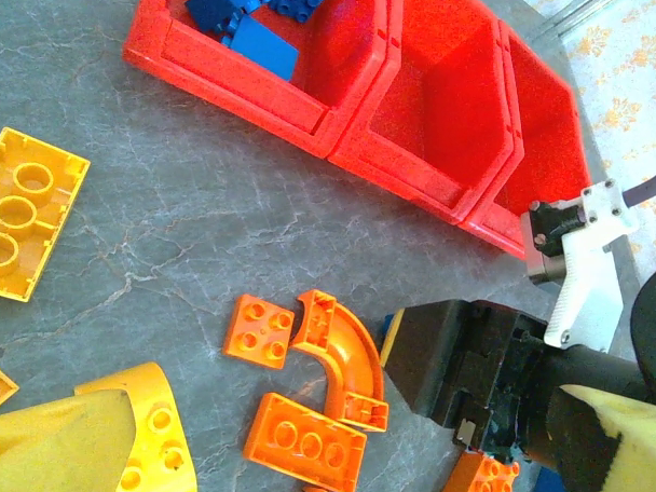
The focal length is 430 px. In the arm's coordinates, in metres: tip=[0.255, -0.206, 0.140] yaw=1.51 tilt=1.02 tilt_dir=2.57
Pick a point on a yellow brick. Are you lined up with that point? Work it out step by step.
Yellow brick: pixel (154, 435)
Going straight down, the gripper lands at: (176, 417)
Gap right in the image: about -0.008 m
Gap up in the image: about -0.006 m
Image right, in the arm's axes = (cos(yaw), sin(yaw)) = (cos(1.51), sin(1.51)) = (0.061, 0.998)
Image up, in the arm's axes = (-sin(yaw), cos(yaw)) = (-0.998, 0.061)
Move = gap right * image right + gap up * image up = -0.008 * (0.061, 0.998) + (-0.006) * (-0.998, 0.061) = (0.006, -0.008) m
Goal = tip + move = (0.255, -0.206) + (0.006, -0.008) = (0.261, -0.214) m
Length of the move = sqrt(0.006^2 + (-0.008)^2) = 0.010 m
Lined up (within 0.02 m)? 0.010 < 0.02, so yes
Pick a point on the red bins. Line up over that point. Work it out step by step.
Red bins: pixel (424, 177)
Going straight down, the gripper lands at: (176, 417)
Gap right in the image: about 0.140 m
Gap up in the image: about 0.153 m
Image right, in the arm's axes = (cos(yaw), sin(yaw)) = (cos(1.51), sin(1.51)) = (0.061, 0.998)
Image up, in the arm's axes = (-sin(yaw), cos(yaw)) = (-0.998, 0.061)
Move = gap right * image right + gap up * image up = 0.140 * (0.061, 0.998) + 0.153 * (-0.998, 0.061) = (-0.144, 0.149) m
Goal = tip + move = (0.255, -0.206) + (-0.144, 0.149) = (0.111, -0.057) m
Length of the move = sqrt((-0.144)^2 + 0.149^2) = 0.207 m
Lined up before the move (within 0.02 m)? 0.207 >= 0.02, so no
